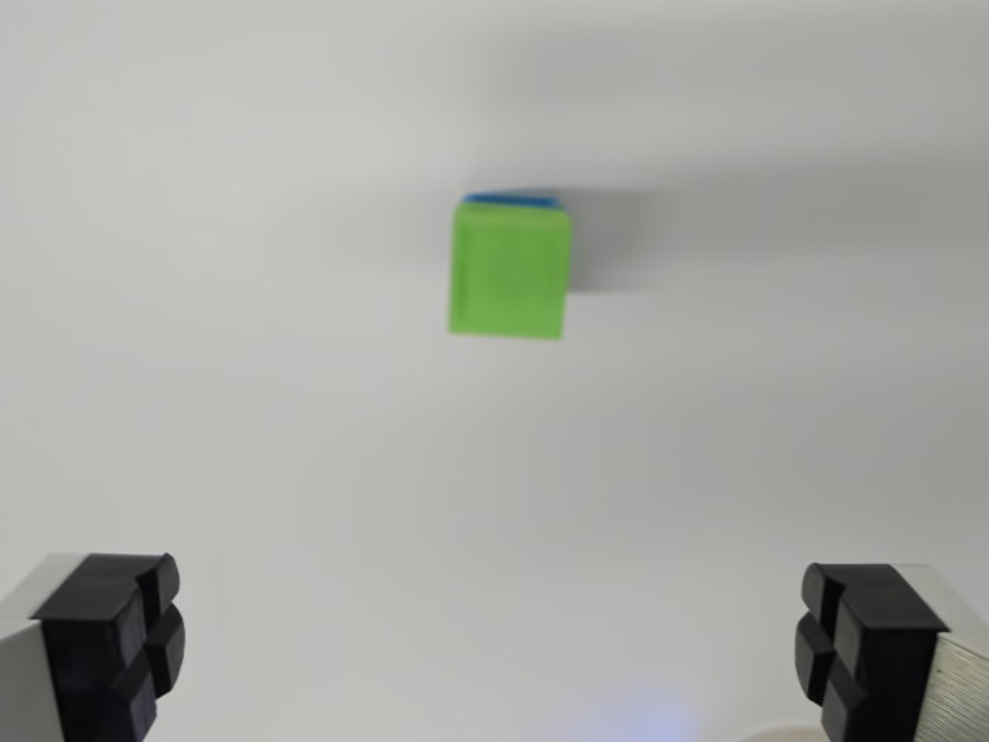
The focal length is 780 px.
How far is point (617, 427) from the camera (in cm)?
49.0
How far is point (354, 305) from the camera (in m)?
0.47
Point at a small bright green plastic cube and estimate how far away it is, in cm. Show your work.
Position in the image: (510, 248)
Edges: (453, 266), (567, 274)
Apparent size = √((567 - 453)² + (274 - 266)²) = 114 px
Real size ≈ 5.2 cm
Distance from the camera = focal length · real size / apparent size = 780 · 5.2 / 114 = 35.6 cm
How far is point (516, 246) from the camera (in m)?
0.35
